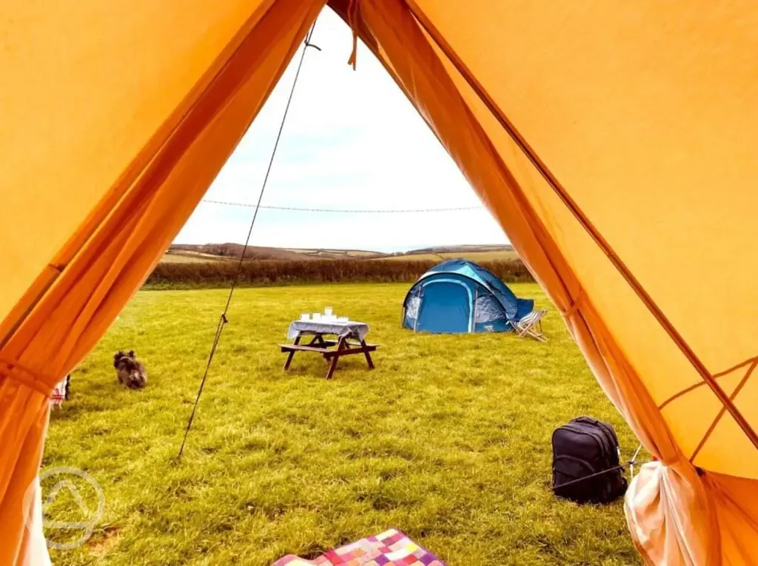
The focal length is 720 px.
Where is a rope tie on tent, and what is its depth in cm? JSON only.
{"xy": [246, 243], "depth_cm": 381.1}
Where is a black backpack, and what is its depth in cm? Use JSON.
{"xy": [587, 462], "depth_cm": 384.4}
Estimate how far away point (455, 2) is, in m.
2.88
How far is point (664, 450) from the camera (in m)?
2.95
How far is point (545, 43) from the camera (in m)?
2.87
